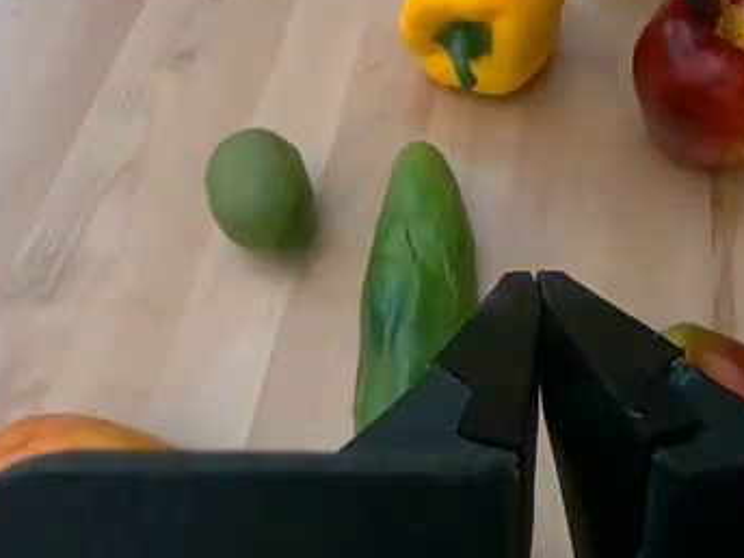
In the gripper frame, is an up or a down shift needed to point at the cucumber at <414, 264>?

You'd move down.

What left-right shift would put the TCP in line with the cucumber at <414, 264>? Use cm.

Around 3.1 cm to the left.

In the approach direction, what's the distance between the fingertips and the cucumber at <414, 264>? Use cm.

I'd say 15.4 cm.

